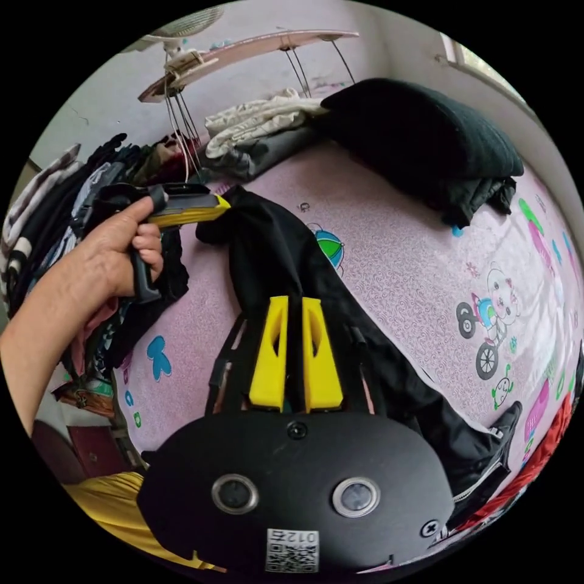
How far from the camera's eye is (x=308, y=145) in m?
0.266

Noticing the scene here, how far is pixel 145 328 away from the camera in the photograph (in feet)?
0.755

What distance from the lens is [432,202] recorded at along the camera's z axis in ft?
0.540

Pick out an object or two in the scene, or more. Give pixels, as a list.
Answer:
- black jacket (401, 380)
- pink patterned bed sheet (413, 243)
